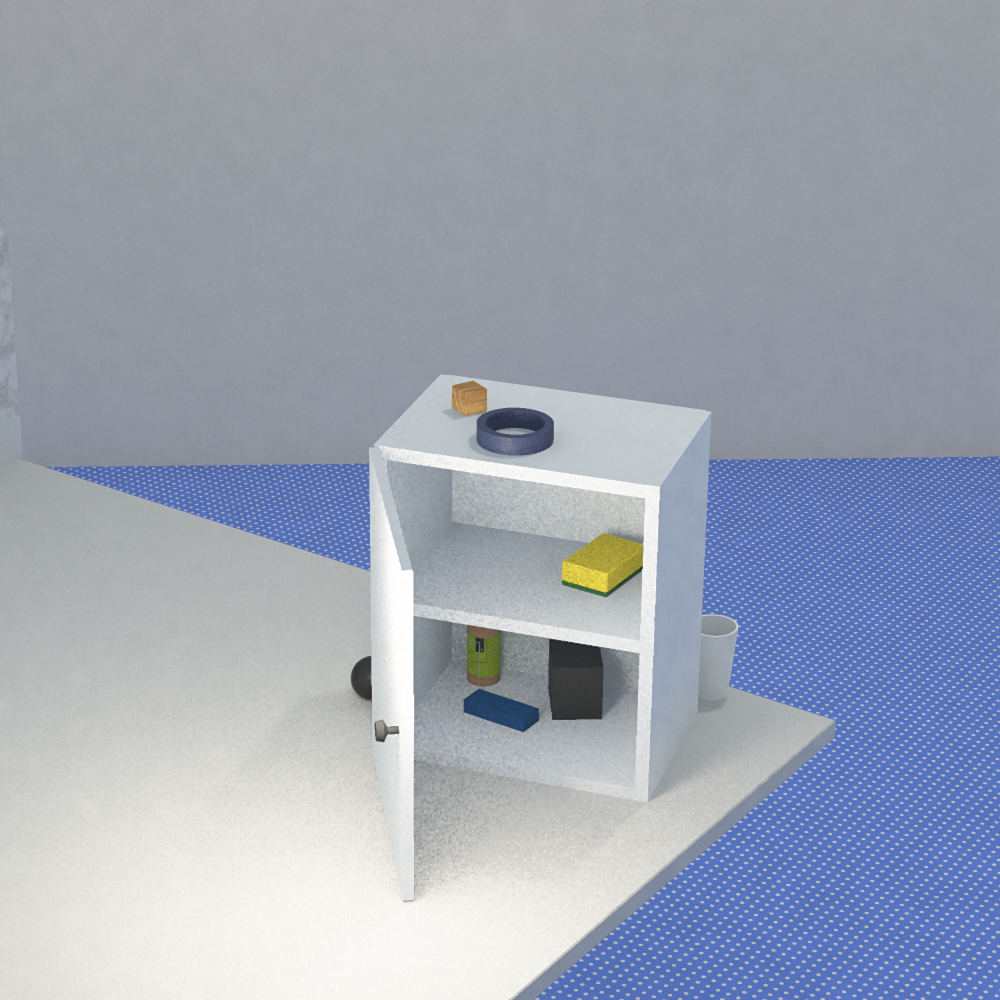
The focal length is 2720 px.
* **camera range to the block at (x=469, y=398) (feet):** 12
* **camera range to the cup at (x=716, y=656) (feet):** 12
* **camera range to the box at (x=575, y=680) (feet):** 12
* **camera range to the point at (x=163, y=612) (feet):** 13
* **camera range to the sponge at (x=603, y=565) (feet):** 12
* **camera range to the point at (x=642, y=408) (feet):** 12
